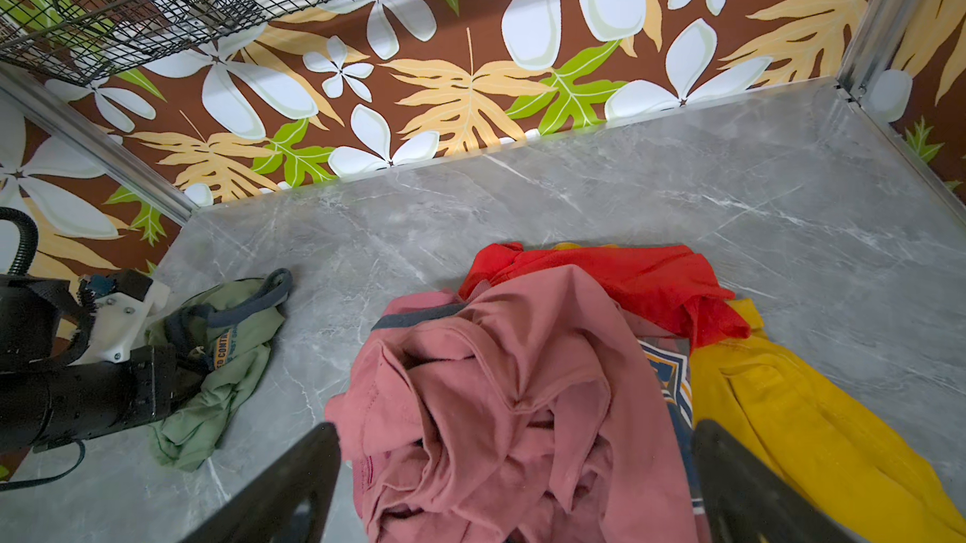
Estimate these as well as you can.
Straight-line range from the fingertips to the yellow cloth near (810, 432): 0.280 m.
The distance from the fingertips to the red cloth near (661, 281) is 0.249 m.
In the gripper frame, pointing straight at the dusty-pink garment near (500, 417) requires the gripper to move down.
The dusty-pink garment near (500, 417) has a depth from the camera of 0.221 m.
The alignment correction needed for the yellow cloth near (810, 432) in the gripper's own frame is 0.215 m right and 0.145 m down.
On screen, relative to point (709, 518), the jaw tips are higher.
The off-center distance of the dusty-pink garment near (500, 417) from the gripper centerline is 0.005 m left.
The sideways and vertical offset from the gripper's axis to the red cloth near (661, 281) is 0.130 m right and 0.083 m down.
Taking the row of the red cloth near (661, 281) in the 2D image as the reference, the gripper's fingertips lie below it.
